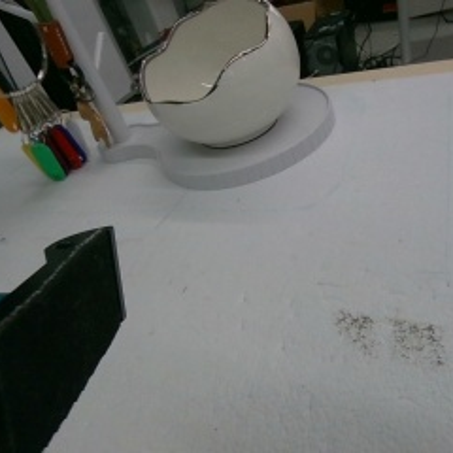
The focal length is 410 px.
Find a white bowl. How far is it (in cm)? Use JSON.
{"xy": [216, 38], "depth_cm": 37.1}
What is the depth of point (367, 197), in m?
0.27
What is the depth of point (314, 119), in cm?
34.9
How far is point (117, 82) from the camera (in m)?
2.46
